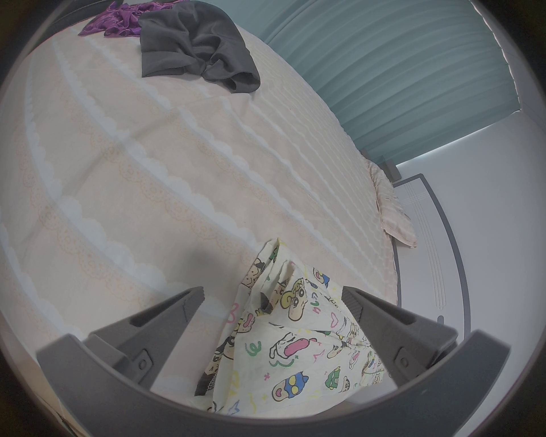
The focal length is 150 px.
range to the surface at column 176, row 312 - 5.8 centimetres
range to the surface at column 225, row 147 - 17.1 centimetres
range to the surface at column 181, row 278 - 10.4 centimetres
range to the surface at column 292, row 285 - 13.3 centimetres
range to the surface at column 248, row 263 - 15.0 centimetres
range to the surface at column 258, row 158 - 20.6 centimetres
